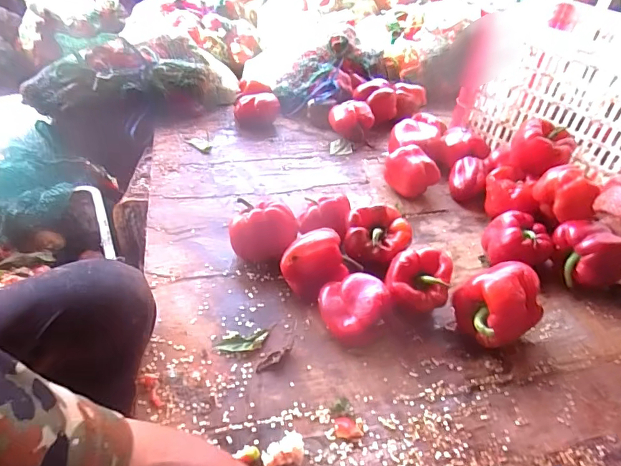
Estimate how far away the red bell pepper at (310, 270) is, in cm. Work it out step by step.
Endpoints: (287, 284), (341, 240)
Actual span ≈ 10.0 cm
Span in pixels = √((341 - 287)² + (284 - 240)²) = 70 px
Focal length ≈ 440 px
Distance = focal length · actual span / span in pixels = 440 · 10.0 / 70 = 62.9 cm
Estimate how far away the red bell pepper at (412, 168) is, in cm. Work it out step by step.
Endpoints: (390, 152), (422, 194)
Actual span ≈ 10.0 cm
Span in pixels = √((422 - 390)² + (194 - 152)²) = 53 px
Distance = focal length · actual span / span in pixels = 440 · 10.0 / 53 = 83.0 cm
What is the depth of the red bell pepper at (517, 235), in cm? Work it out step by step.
Endpoints: (481, 240), (552, 240)
Actual span ≈ 11.4 cm
Span in pixels = 552 - 481 = 71 px
Distance = focal length · actual span / span in pixels = 440 · 11.4 / 71 = 70.6 cm
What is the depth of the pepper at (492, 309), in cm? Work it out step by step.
Endpoints: (452, 307), (543, 307)
Actual span ≈ 11.9 cm
Span in pixels = 543 - 452 = 91 px
Distance = focal length · actual span / span in pixels = 440 · 11.9 / 91 = 57.5 cm
